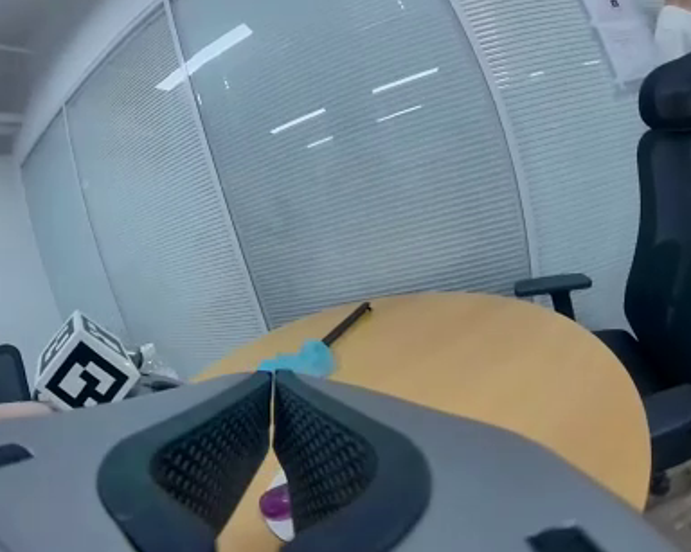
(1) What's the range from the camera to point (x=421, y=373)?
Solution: 58.2 cm
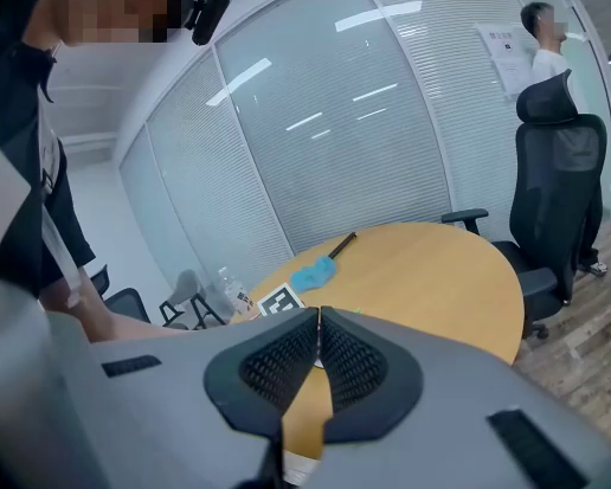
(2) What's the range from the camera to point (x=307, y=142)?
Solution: 95.4 cm
